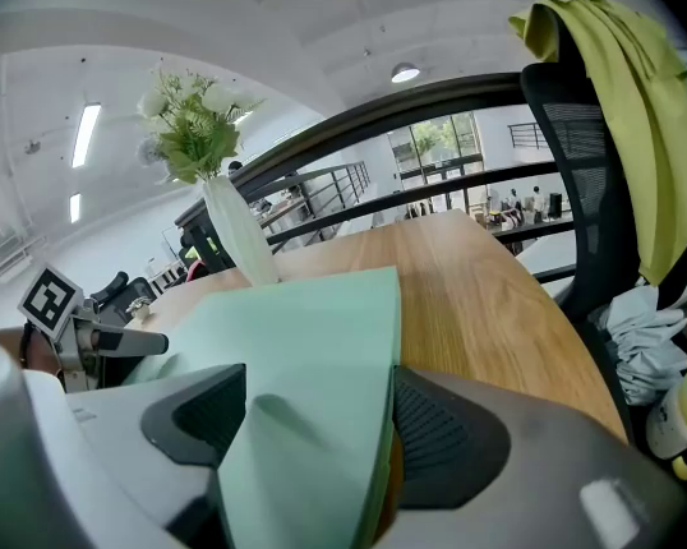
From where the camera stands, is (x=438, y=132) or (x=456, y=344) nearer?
(x=456, y=344)

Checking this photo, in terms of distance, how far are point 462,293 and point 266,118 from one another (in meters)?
5.618

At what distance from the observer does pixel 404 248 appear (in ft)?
0.992

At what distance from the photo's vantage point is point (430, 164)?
6.036 metres

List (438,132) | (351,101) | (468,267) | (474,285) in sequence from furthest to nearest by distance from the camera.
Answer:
(438,132), (351,101), (468,267), (474,285)

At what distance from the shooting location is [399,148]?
19.407 ft

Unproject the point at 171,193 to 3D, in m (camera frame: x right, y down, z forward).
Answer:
(-5.438, -2.632, 4.466)

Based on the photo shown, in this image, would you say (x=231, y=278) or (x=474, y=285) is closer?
(x=474, y=285)

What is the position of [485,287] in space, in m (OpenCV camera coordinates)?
(0.144, 0.014, 0.174)

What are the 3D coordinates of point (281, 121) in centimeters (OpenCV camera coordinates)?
(-142.8, -375.0, 379.2)

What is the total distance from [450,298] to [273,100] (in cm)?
541.2

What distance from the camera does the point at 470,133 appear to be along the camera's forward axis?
16.995 ft

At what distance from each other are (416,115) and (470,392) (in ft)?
1.644

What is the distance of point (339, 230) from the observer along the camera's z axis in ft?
8.423

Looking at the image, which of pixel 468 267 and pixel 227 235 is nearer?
pixel 468 267

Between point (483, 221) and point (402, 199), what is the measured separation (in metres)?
6.652

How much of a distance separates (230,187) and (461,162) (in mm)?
8053

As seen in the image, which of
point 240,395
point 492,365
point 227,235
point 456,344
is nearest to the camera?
point 240,395

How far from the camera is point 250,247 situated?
0.293 meters

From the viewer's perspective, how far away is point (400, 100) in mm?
326

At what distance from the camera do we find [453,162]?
586.3 cm

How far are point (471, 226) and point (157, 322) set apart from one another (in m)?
0.795

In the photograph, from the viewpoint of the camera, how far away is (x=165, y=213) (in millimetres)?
4359
